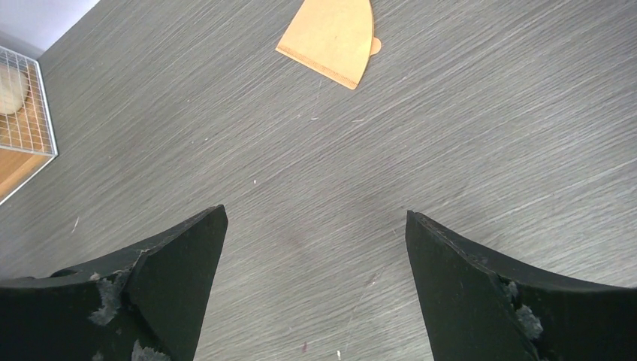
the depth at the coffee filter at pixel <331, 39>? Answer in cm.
35.0 centimeters
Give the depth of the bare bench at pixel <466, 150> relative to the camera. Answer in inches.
11.3 inches
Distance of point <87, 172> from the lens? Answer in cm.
47.8 centimeters
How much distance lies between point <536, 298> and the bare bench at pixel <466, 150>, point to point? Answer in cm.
24.8 centimeters
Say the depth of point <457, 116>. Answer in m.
0.293 meters
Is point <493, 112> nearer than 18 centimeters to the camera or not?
no
